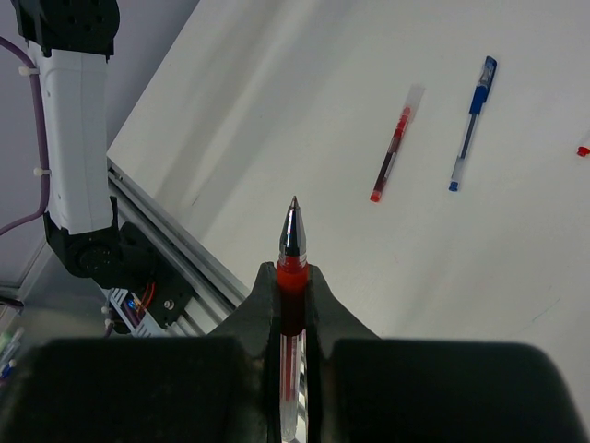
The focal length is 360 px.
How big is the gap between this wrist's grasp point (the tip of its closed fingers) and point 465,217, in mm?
262

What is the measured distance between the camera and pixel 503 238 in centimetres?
33.0

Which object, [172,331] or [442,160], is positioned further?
[172,331]

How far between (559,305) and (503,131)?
0.557ft

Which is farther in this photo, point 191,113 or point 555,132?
point 191,113

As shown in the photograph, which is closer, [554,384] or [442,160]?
[554,384]

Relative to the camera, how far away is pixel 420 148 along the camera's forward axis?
1.281 feet

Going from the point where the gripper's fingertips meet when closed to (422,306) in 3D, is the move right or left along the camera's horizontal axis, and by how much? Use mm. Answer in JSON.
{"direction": "right", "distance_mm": 122}

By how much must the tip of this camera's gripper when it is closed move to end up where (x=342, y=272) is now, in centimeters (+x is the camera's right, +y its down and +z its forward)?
(5.0, 3.3, 25.0)

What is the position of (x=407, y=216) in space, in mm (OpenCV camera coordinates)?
(114, -10, 379)

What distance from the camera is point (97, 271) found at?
1.456ft

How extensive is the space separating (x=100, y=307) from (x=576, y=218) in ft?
2.11

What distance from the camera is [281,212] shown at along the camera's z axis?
1.502ft

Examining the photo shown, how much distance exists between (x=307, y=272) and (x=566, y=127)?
337 millimetres

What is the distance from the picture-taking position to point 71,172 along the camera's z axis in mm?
384

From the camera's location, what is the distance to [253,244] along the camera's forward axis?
46.7cm

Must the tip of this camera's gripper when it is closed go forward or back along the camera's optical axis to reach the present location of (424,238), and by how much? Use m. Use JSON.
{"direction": "forward", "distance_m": 0.216}

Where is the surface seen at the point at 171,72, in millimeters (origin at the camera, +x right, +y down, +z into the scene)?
(-233, -279, 655)

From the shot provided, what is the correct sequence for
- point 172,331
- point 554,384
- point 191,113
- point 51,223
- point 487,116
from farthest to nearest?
point 191,113
point 172,331
point 51,223
point 487,116
point 554,384

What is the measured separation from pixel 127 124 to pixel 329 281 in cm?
52.1

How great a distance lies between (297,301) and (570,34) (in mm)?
407

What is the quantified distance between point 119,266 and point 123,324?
0.13m

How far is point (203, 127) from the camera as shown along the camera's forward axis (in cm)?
57.2

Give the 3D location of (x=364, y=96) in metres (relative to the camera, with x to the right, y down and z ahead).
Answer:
(0.081, -0.158, 0.441)

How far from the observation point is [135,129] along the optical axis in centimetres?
66.5

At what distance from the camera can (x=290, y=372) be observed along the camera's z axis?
0.412ft

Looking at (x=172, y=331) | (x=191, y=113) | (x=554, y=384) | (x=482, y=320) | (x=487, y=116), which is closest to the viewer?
(x=554, y=384)
